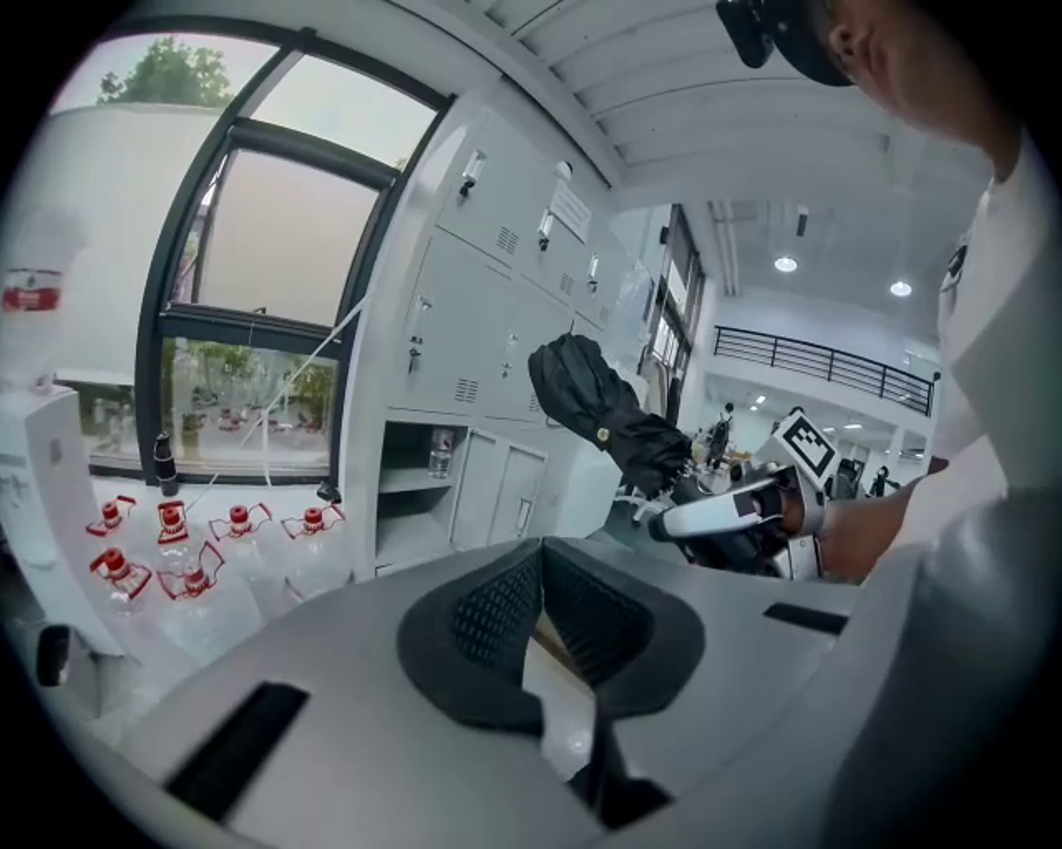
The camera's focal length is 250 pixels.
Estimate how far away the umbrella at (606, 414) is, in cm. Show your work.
Real span ≈ 20.1 cm
Opposite edges: (540, 346), (673, 484)
Apparent span = √((673 − 540)² + (484 − 346)²) = 192 px
Depth = focal length × real span ÷ apparent span = 250 × 20.1 ÷ 192 = 26.2 cm
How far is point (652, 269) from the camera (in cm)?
219.8
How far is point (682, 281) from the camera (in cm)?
391.9
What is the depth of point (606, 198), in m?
1.470
